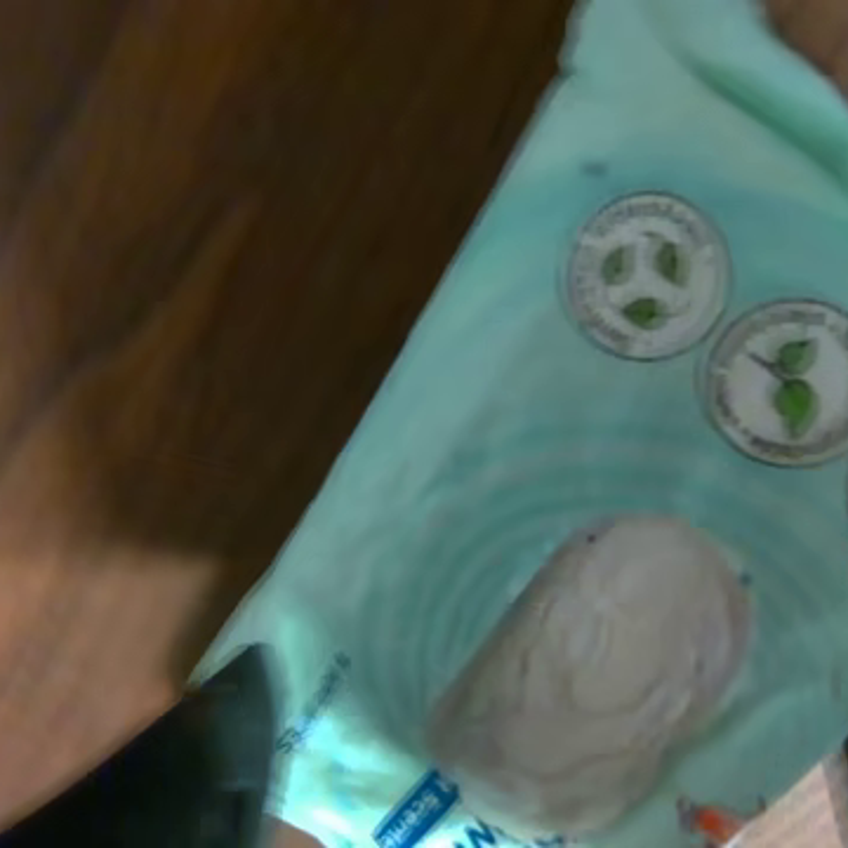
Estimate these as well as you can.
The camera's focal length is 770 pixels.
how far is the teal pouch off the gripper line vertically in the hand cam
I need it in centimetres. Tell me briefly.
3.9 cm up relative to the gripper axis.

What depth would a depth sensor at the camera report for the teal pouch (centimetres)? Answer in a sentence.
It's 6.8 cm away.

Is the teal pouch left or right of the gripper, and by how much (centimetres)? Answer in a sentence.
It's 2.0 cm right.

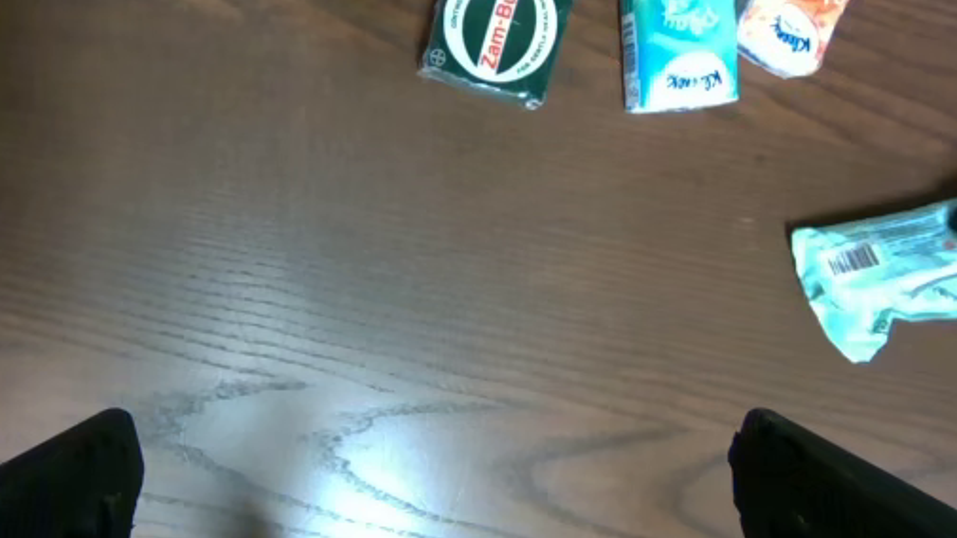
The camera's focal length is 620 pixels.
What depth would a depth sensor at the camera report for the pale-green packet (centimetres)? Answer in a sentence.
It's 35.0 cm away.

Is the pale-green packet left or right of the gripper, and by how much (centimetres)? Answer in a sentence.
It's 26.5 cm right.

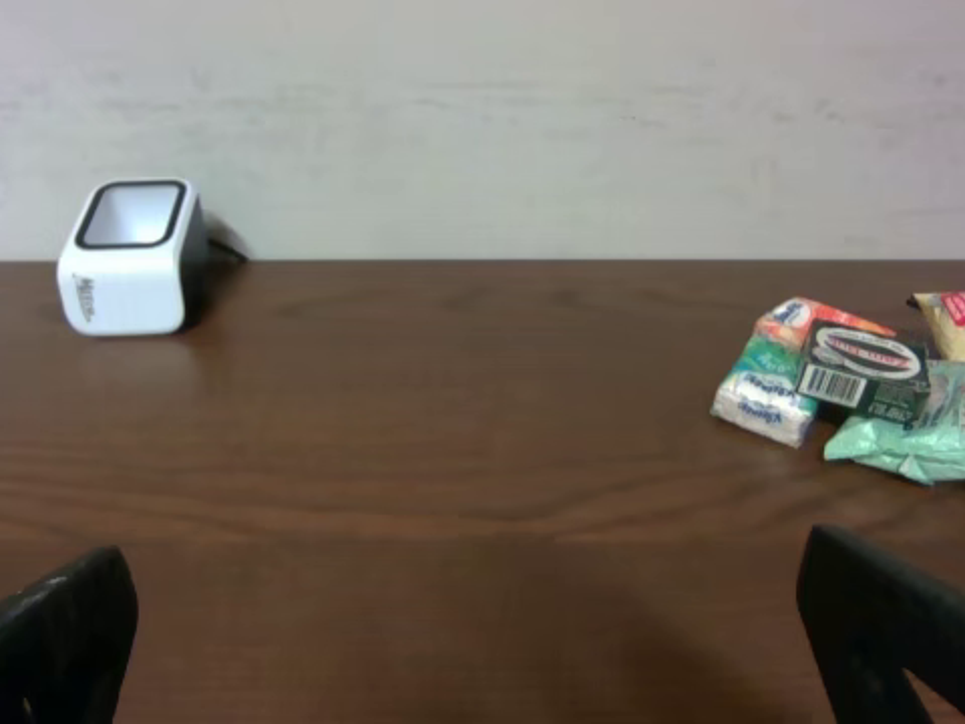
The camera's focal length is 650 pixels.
What depth would a depth sensor at the camera report for the black-and-white barcode label (centimetres)? Answer in a sentence.
It's 37.1 cm away.

Is the black-and-white barcode label left or right of the gripper, and by how much (centimetres)? Answer in a sentence.
It's 21.3 cm right.

